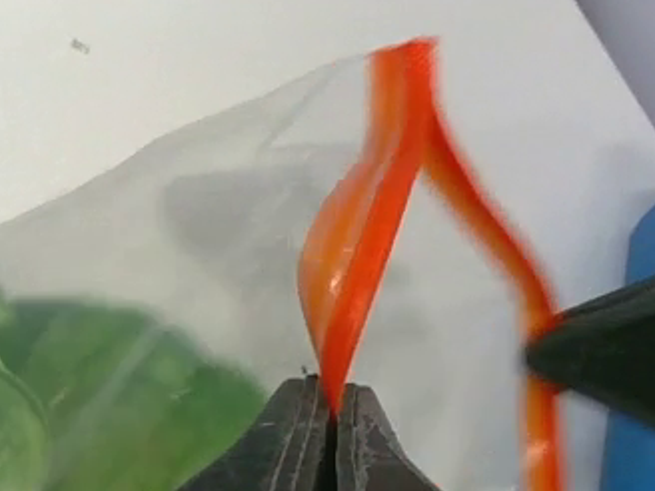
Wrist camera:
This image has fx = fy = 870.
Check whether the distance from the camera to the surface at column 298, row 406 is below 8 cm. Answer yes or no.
No.

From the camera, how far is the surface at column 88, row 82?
Roughly 57.9 cm.

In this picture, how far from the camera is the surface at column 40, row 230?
Its depth is about 50.5 cm.

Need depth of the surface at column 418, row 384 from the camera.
Roughly 57.3 cm from the viewpoint.

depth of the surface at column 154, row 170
Estimated at 56.5 cm.

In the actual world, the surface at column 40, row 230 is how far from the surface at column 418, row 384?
Around 25.6 cm, point to point.

